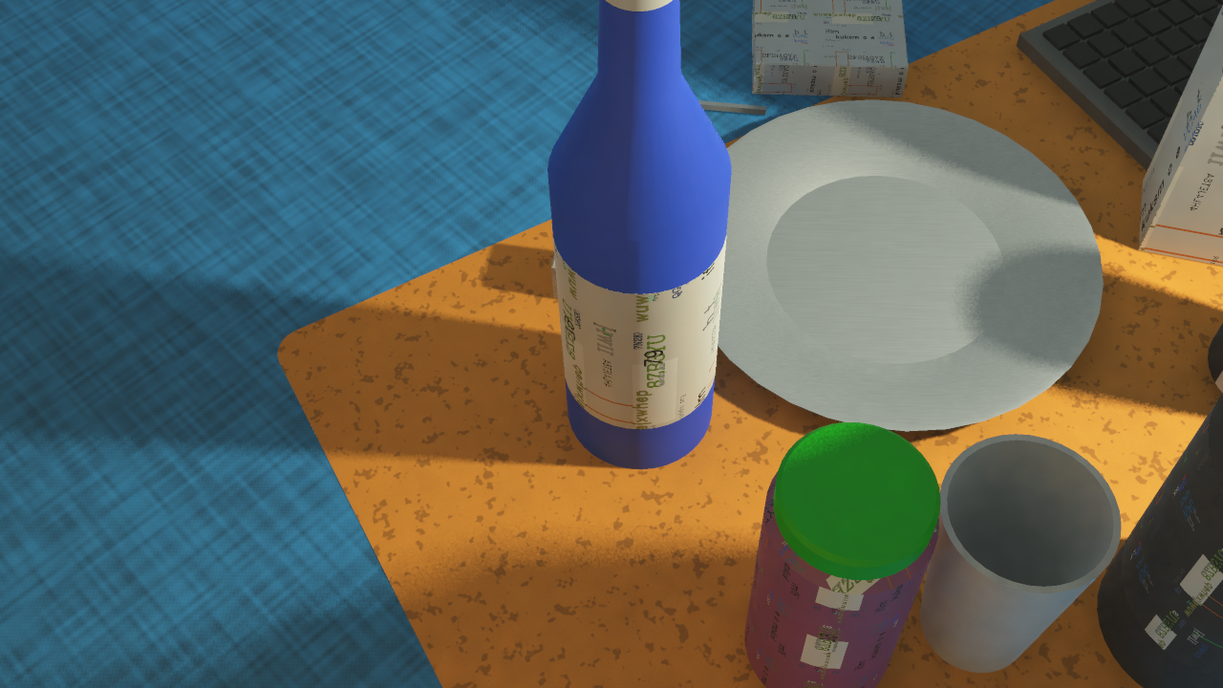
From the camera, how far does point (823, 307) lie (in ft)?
2.451

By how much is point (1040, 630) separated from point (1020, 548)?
5.0 cm

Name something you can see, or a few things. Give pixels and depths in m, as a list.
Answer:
- cup [1019, 537]: 0.622 m
- box [828, 48]: 0.829 m

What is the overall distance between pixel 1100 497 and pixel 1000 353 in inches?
6.66

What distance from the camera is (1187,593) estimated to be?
56.0 centimetres

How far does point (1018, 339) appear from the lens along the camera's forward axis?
72.5 cm

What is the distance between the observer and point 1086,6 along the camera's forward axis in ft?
2.833

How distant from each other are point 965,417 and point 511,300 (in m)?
0.251

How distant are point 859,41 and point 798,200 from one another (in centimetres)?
11.7

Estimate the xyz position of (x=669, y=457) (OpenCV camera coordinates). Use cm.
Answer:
(2.9, 5.7, 69.2)

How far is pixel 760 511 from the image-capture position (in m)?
0.682

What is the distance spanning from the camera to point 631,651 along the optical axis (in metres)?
0.642

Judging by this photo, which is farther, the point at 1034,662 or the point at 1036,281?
the point at 1036,281

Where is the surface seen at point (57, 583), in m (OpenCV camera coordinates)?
(-0.270, 0.117, 0.667)

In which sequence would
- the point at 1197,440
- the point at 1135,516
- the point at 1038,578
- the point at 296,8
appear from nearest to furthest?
the point at 1197,440 < the point at 1038,578 < the point at 1135,516 < the point at 296,8

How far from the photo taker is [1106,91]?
0.817 m

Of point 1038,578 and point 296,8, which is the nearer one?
point 1038,578

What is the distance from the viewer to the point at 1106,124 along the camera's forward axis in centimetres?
81.5
